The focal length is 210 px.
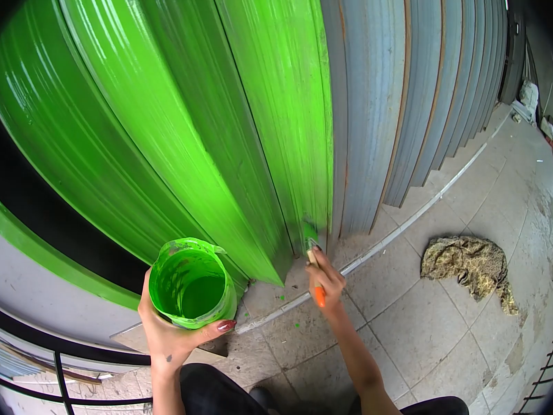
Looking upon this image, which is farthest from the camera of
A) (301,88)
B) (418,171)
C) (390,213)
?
(390,213)

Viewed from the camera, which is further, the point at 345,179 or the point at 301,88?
the point at 345,179

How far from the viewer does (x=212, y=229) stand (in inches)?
15.27

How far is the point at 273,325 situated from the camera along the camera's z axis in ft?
1.92

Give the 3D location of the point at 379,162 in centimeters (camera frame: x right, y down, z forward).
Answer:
(22.4, -10.0, 42.1)

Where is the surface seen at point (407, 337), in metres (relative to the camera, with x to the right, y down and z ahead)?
(0.408, 0.397, 0.475)

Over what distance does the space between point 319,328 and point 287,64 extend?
2.116 feet

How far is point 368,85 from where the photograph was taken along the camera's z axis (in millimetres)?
287

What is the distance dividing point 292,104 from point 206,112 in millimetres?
113

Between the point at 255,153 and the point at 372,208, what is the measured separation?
0.40 meters

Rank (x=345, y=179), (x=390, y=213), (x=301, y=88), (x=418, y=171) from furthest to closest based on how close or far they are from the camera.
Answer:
(x=390, y=213)
(x=418, y=171)
(x=345, y=179)
(x=301, y=88)

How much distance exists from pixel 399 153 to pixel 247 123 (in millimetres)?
441

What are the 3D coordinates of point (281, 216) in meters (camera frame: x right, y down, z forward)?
(0.010, 0.019, 0.468)

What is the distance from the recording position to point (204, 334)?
0.17 meters

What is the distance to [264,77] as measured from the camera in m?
0.23

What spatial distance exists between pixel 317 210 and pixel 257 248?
0.14 meters

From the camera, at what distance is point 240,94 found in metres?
0.25

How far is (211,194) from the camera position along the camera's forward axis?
0.890 feet

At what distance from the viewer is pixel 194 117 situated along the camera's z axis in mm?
179

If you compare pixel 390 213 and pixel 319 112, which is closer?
pixel 319 112

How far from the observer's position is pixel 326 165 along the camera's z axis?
317mm

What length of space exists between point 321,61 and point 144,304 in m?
0.32
